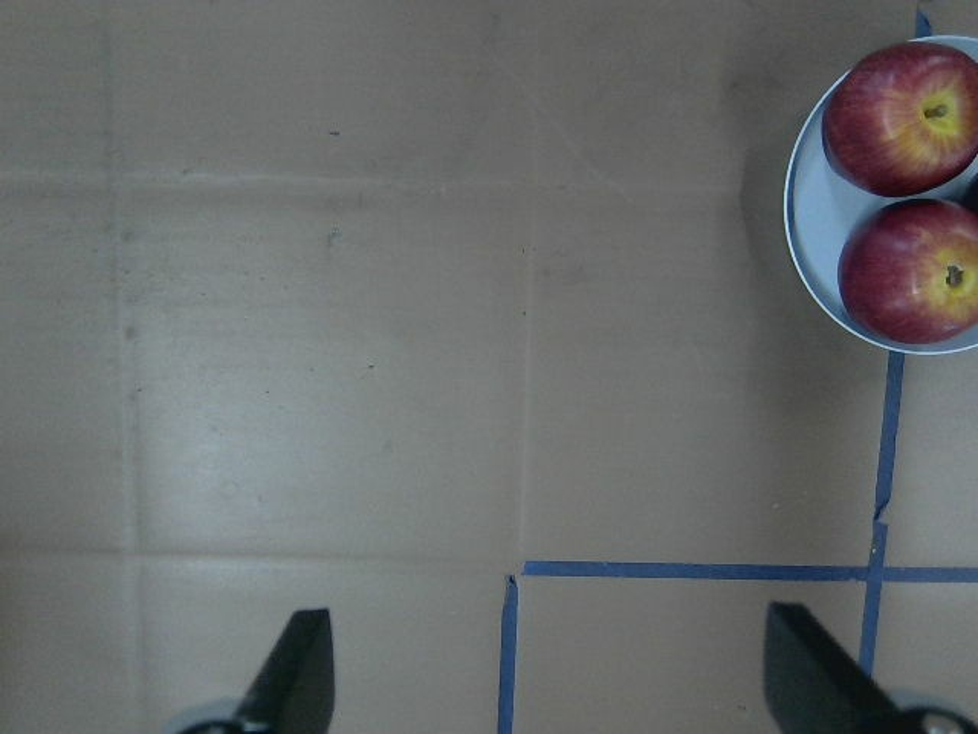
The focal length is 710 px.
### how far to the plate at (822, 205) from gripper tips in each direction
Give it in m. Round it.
To get to the plate at (822, 205): 0.19 meters to the right, 0.13 meters up and 0.28 meters forward.

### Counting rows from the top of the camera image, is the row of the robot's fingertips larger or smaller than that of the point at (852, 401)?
The row number is larger for the robot's fingertips.

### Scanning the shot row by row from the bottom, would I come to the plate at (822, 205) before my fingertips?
No.

